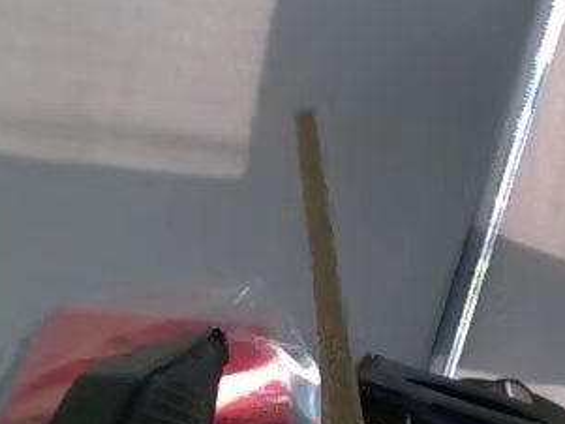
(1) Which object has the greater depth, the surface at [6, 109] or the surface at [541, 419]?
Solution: surface at [6, 109]
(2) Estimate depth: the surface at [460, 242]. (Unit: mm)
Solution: 940
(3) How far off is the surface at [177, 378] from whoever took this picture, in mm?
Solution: 87
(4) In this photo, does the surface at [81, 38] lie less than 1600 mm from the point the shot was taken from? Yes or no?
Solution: yes
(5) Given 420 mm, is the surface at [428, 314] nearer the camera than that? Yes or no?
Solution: no
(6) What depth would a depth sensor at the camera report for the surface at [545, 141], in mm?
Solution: 958
